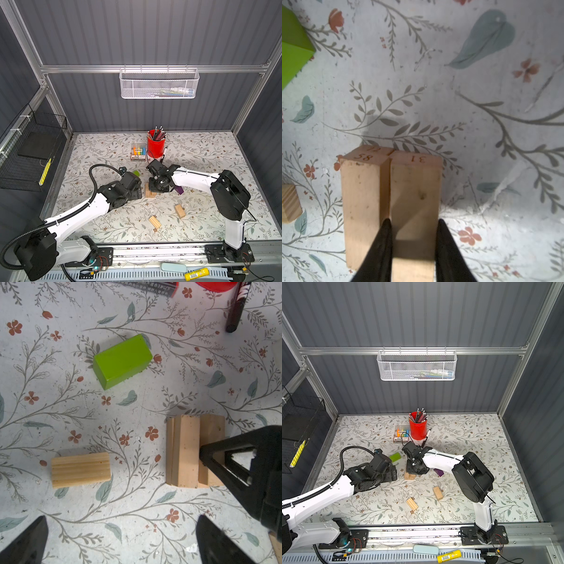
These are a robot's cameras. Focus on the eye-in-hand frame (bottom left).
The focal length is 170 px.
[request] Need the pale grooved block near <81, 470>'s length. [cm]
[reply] It's 6.1 centimeters long.
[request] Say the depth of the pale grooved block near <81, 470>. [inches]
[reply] I'd estimate 6.9 inches.
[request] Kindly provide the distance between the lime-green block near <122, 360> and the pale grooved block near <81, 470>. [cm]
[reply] roughly 11.9 centimeters
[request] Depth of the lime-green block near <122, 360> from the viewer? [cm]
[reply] I'd say 18.1 centimeters.
